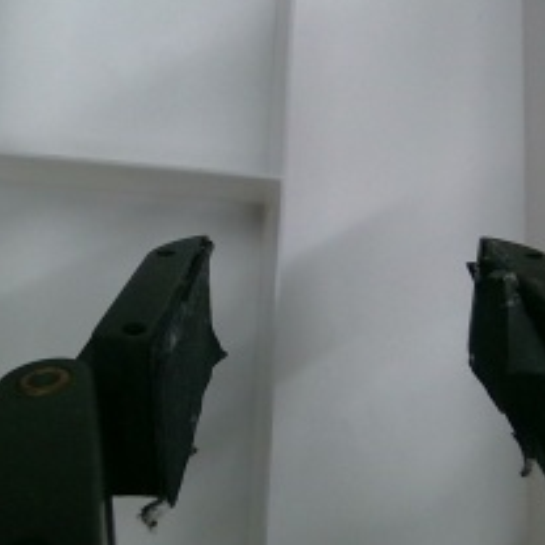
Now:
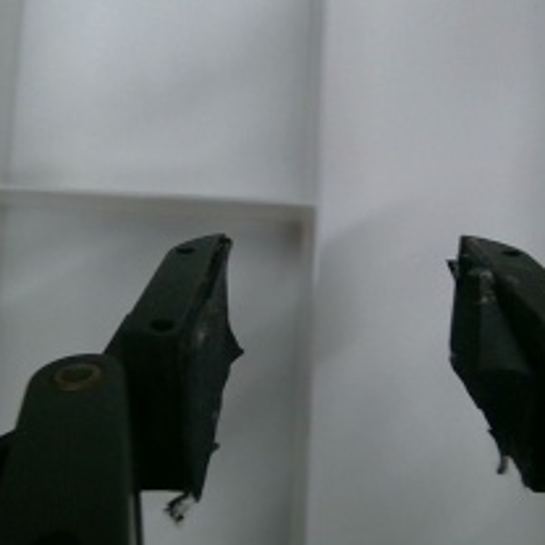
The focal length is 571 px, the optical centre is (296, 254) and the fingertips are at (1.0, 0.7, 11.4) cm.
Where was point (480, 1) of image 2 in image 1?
[433, 12]
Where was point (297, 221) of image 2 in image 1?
[261, 202]
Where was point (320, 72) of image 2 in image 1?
[287, 64]
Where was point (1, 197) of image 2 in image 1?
out of view
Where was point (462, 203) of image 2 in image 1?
[421, 197]
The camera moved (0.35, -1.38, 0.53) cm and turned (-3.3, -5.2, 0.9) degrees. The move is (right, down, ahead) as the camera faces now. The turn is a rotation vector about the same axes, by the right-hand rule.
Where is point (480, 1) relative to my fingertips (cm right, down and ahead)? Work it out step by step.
In image 1: (433, 12)
Lens distortion: small
Without the rotation = (433, 12) rotated by (3.3, 5.2, -0.9) degrees = (489, -38)
Parallax in y = -38 - 1 = -39 px
Pixels from centre = -38 - 254 = -292 px
Depth = (focal length * move down - pixels from centre * move ahead) / parallax = (571 * (-1.38) - (-292) * 0.53) / (-39) = (-787.98 - (-154.76)) / (-39) = -633.22 / (-39) = 16.2 cm
Right of the camera = (x - centre x) * depth / focal length = (480 - 296) * 16.2 / 571 = 5.2 cm
Down from the camera = (y - centre y) * depth / focal length = (1 - 254) * 16.2 / 571 = -7.2 cm
Offset = (right, down, depth) - fingertips = (5.2, -7.2, 16.2) - (1.0, 0.7, 11.4) = (4.2, -7.9, 4.8) cm
If I closed now, would that point be between the fingertips? no
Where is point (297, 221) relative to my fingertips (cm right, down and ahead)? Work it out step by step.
In image 1: (261, 202)
Lens distortion: small
Without the rotation = (261, 202) rotated by (3.3, 5.2, -0.9) degrees = (312, 169)
Parallax in y = 169 - 221 = -52 px
Pixels from centre = 169 - 254 = -85 px
Depth = (focal length * move down - pixels from centre * move ahead) / parallax = (571 * (-1.38) - (-85) * 0.53) / (-52) = (-787.98 - (-45.05)) / (-52) = -742.93 / (-52) = 14.3 cm
Right of the camera = (x - centre x) * depth / focal length = (297 - 296) * 14.3 / 571 = 0.0 cm
Down from the camera = (y - centre y) * depth / focal length = (221 - 254) * 14.3 / 571 = -0.8 cm
Offset = (right, down, depth) - fingertips = (0.0, -0.8, 14.3) - (1.0, 0.7, 11.4) = (-1.0, -1.5, 2.9) cm
If I closed now, would that point be between the fingertips? no
